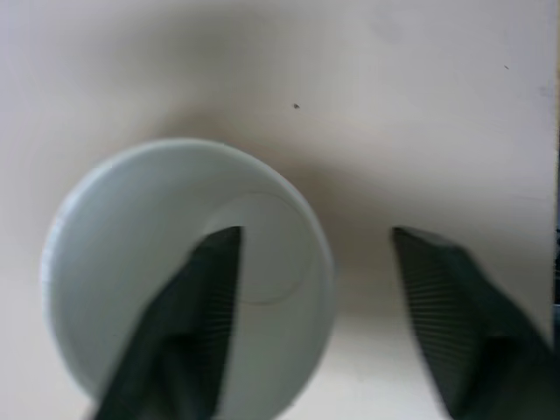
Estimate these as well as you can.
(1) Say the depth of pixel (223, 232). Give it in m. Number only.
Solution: 0.096
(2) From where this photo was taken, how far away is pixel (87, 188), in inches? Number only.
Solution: 3.7
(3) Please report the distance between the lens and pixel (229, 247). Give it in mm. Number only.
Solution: 88
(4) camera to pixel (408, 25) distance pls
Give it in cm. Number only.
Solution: 15.4
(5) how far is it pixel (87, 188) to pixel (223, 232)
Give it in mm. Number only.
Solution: 39
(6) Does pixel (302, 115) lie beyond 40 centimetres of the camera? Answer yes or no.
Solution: No.
